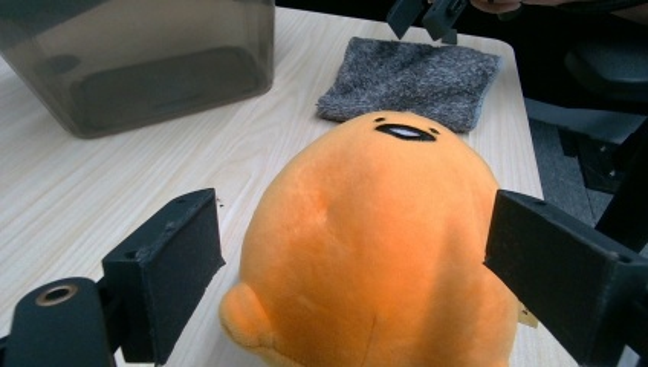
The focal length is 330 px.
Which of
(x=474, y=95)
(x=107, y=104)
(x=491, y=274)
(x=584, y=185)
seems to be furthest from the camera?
(x=584, y=185)

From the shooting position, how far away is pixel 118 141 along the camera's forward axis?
29.2 centimetres

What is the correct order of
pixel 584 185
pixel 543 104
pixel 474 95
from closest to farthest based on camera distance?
pixel 474 95 < pixel 584 185 < pixel 543 104

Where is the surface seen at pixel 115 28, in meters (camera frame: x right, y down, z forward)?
(-0.150, -0.112, 0.236)

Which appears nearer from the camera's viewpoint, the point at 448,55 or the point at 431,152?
the point at 431,152

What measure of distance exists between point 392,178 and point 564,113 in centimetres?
151.9

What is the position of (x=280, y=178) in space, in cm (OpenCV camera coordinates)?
(-2.1, -0.3, 15.8)

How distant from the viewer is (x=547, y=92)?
113.4cm

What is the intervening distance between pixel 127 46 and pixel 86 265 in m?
0.16

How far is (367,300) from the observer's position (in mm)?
109

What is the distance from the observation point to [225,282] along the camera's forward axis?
20.7 cm

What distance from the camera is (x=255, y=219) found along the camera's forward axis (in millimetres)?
147

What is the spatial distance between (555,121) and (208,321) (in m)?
1.56

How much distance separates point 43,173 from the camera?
264 millimetres

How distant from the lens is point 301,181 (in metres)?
0.15

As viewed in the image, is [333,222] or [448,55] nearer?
[333,222]

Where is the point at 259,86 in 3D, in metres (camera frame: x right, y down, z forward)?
(-0.066, -0.099, 0.336)

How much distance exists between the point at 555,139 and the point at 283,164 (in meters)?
1.44

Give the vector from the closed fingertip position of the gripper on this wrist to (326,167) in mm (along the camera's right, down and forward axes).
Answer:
(-9, -14, 31)

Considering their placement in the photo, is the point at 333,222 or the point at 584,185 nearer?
the point at 333,222

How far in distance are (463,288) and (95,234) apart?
0.772ft

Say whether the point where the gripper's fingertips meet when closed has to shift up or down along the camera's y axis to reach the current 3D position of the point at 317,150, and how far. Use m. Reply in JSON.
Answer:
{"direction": "up", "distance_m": 0.023}

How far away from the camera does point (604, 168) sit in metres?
1.20

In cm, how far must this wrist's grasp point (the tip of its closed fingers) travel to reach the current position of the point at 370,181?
1.9

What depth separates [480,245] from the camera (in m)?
0.12

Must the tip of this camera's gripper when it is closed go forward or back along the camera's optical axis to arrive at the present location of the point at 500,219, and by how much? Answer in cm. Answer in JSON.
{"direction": "back", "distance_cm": 2.3}

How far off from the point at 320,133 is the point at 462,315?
0.22m
